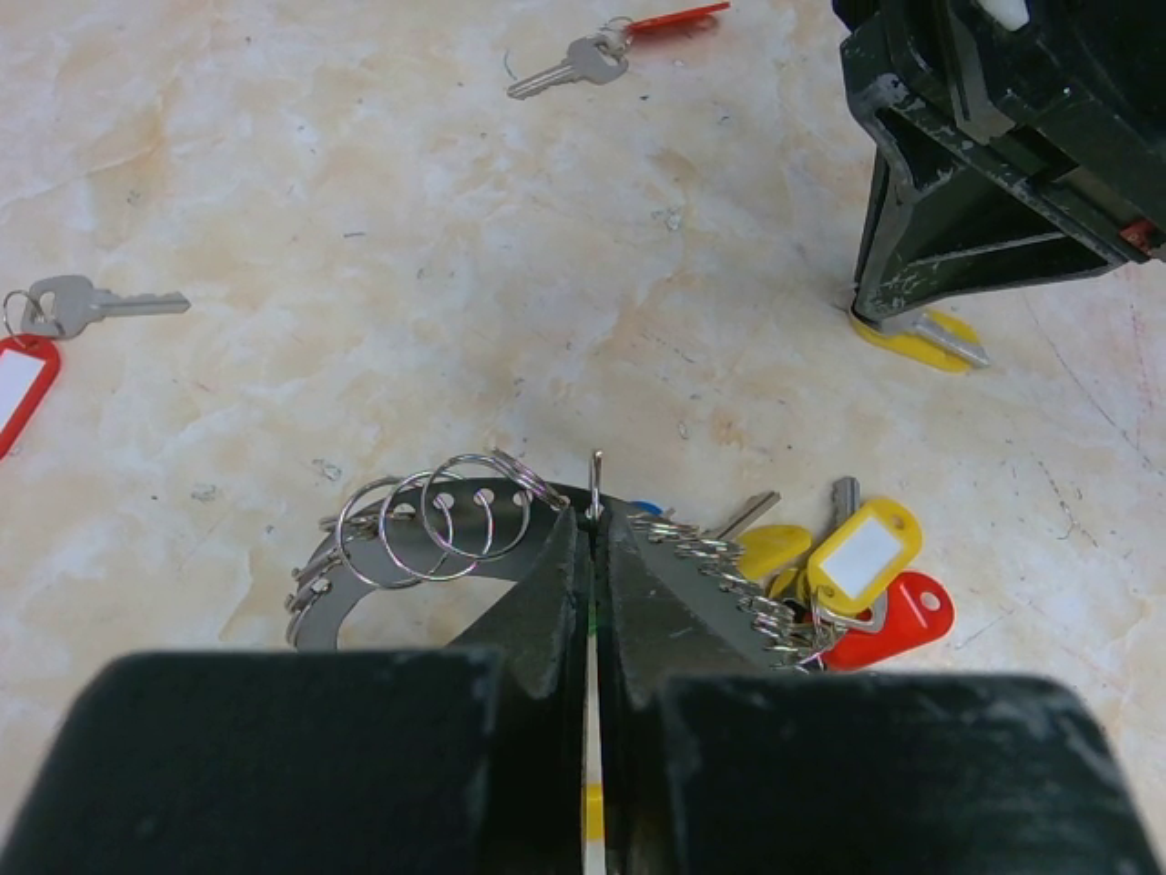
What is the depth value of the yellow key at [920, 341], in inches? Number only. 10.1
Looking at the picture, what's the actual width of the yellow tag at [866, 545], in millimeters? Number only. 22
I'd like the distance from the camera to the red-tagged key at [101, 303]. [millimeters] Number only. 242
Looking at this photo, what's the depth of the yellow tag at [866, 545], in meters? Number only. 0.220
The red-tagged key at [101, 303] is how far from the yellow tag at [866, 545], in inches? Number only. 10.5
